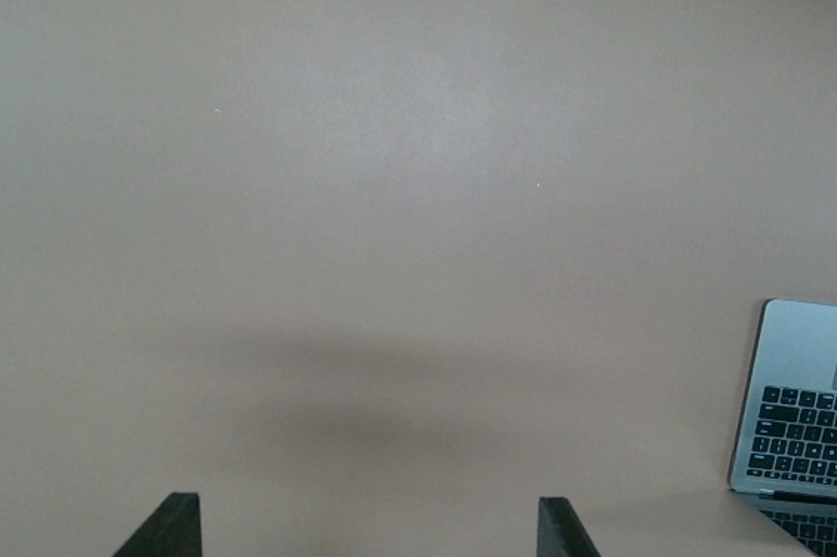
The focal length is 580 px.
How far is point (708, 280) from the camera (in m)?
0.589
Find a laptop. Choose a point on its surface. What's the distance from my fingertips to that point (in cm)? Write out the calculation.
Where the fingertips would meet: pixel (371, 507), depth ≈ 16.4 cm
Laptop: pixel (803, 468), depth ≈ 61.7 cm
Ahead = object depth - fingertip depth = 61.7 - 16.4 = 45.3 cm
Right of the fingertips ≈ 44.0 cm
Down from the fingertips ≈ 13.1 cm
Straight-line distance = √(ahead² + right² + down²) = √(45.3² + 44.0² + 13.1²) = 64.5 cm
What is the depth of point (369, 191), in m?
0.577
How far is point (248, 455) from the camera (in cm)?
62.2
